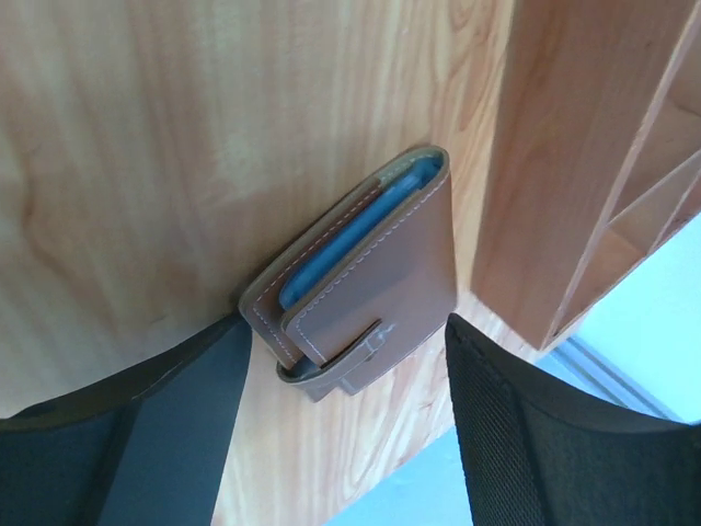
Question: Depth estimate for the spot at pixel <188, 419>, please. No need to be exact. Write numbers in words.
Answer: ten centimetres

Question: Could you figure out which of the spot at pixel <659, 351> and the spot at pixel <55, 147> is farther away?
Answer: the spot at pixel <659, 351>

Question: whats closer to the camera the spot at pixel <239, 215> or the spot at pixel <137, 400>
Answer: the spot at pixel <137, 400>

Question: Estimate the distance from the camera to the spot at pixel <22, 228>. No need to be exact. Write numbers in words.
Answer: nine centimetres

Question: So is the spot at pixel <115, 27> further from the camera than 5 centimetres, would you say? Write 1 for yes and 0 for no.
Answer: 1

